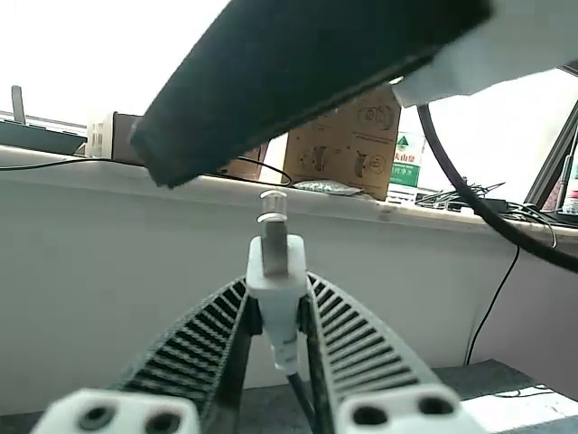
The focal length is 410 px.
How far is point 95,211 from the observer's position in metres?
0.423

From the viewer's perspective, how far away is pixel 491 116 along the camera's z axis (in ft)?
2.710

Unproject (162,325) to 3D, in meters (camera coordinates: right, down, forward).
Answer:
(-0.146, 0.123, 0.470)

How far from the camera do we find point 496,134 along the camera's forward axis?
0.840 metres

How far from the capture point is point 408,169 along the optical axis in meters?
0.676

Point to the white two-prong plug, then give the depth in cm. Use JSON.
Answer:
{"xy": [274, 268], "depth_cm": 12.0}

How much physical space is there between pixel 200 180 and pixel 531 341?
0.715m

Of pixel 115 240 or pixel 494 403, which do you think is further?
pixel 494 403

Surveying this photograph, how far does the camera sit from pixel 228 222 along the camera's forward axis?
48.9cm

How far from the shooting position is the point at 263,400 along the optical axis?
0.505 m

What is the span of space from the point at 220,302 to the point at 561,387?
3.322ft

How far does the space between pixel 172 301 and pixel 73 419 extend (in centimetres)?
42.1

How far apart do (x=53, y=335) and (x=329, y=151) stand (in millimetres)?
377

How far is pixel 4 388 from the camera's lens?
0.404 meters

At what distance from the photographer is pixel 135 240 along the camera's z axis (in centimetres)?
44.5

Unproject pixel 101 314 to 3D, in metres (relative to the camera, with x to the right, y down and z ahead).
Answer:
(-0.201, 0.104, 0.439)

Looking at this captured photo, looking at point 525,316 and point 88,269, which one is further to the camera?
point 525,316

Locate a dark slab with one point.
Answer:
(298, 64)

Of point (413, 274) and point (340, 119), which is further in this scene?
point (413, 274)
